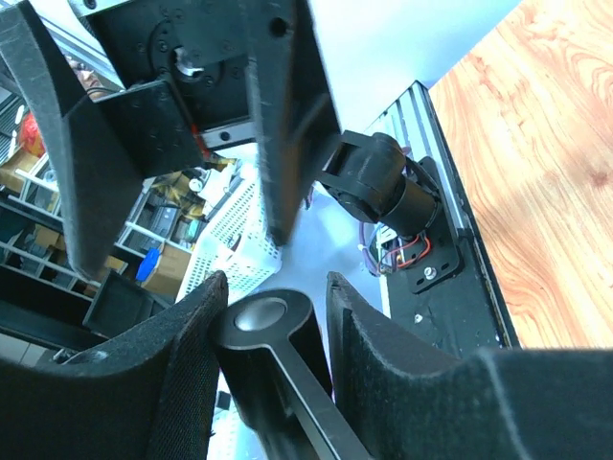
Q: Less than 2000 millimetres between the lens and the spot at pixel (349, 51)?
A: Yes
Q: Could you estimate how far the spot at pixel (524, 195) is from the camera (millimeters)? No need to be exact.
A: 417
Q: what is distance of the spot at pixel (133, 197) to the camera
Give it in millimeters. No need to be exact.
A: 216
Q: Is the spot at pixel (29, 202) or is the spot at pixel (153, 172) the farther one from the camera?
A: spot at pixel (29, 202)
